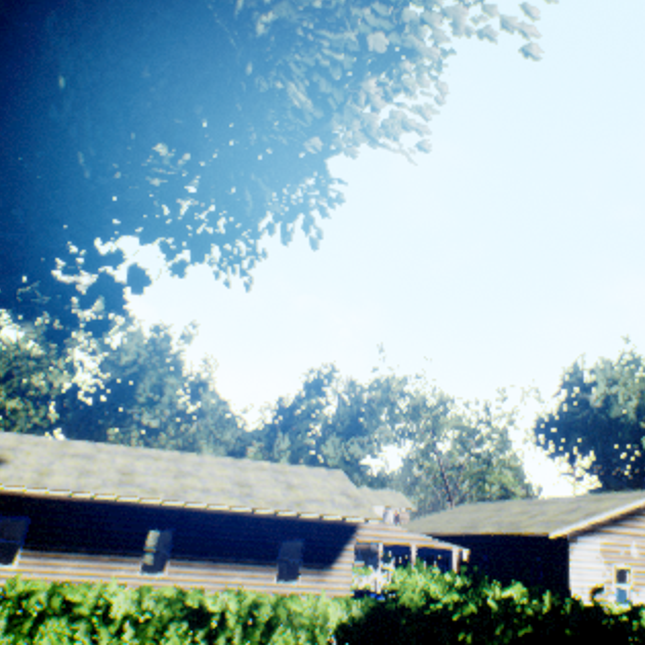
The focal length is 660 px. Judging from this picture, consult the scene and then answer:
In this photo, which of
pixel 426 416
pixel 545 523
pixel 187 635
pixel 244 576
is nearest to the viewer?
pixel 187 635

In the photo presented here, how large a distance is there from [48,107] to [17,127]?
581mm

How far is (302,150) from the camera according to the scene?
15824mm

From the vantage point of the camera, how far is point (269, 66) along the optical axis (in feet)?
26.5

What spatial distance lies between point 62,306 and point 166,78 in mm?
11815

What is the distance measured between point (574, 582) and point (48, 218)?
2547 cm

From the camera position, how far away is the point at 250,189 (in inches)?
577

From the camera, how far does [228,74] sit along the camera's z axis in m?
7.62

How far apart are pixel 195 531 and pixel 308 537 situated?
14.4ft

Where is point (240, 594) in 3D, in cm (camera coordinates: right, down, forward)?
(-181, 635, 1781)

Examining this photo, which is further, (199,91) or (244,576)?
(244,576)

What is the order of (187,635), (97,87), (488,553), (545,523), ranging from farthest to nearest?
(488,553) > (545,523) > (187,635) > (97,87)

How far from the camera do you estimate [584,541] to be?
28.8m

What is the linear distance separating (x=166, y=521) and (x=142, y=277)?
12470 mm

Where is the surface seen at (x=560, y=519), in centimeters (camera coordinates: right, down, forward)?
(1075, 851, 3023)

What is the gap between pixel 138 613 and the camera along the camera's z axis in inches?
670

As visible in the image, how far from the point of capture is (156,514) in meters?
27.5

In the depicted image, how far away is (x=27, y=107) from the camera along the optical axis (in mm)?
10878

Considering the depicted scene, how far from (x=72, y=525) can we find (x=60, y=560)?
3.65ft

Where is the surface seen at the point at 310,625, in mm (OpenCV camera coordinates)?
(-126, 7154, 17869)

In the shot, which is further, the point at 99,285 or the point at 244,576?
the point at 244,576

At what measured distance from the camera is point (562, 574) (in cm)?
2876
